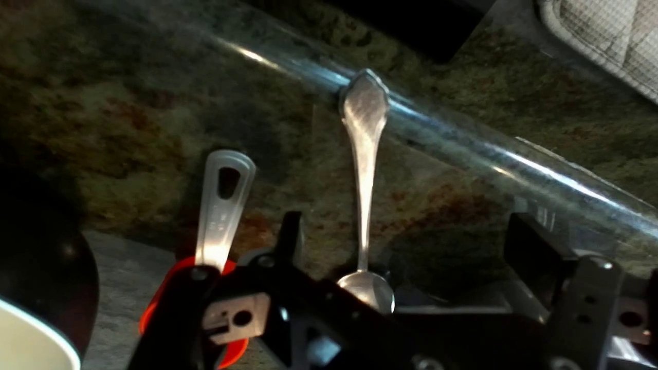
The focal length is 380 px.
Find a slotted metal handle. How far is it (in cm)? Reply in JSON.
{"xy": [219, 221], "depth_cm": 16.3}
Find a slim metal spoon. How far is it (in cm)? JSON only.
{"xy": [364, 185], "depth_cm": 16.5}
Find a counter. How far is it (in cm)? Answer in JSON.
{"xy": [133, 139], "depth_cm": 15.6}
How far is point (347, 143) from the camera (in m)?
0.156
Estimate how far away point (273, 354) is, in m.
0.110
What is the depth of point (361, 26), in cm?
28.8
